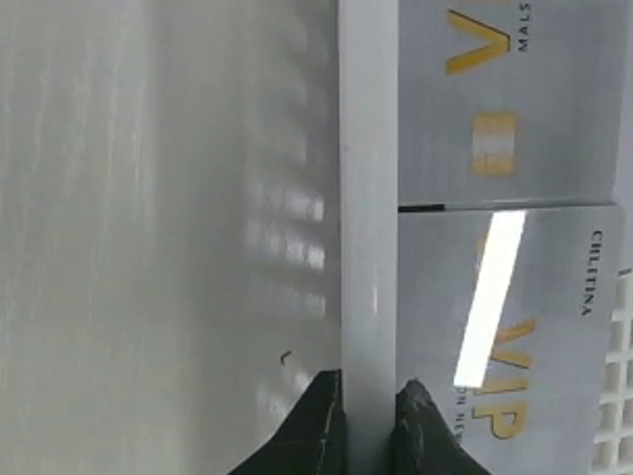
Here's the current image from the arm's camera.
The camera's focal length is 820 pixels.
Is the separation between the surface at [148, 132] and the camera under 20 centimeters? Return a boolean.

True

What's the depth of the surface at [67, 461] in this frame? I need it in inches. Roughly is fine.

It's 6 inches away.

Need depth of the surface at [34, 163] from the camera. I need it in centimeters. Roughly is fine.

Roughly 13 centimeters from the viewpoint.

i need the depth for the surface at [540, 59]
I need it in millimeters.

Around 155 millimeters.

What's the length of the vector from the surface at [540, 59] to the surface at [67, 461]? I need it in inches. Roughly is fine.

That's roughly 5 inches.

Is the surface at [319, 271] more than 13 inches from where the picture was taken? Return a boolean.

False

